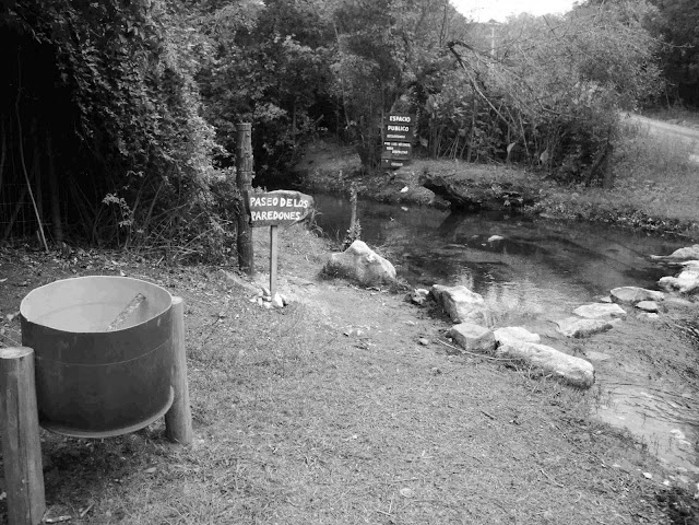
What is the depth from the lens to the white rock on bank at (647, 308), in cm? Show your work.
Edges: (635, 305), (659, 308)
True size across the view ≈ 32.2 cm
Size in pixels = √((659 − 635)² + (308 − 305)²) = 24 px
Focal length ≈ 610 px
Distance from the camera = focal length × true size / size in pixels = 610 × 32.2 / 24 = 818.4 cm
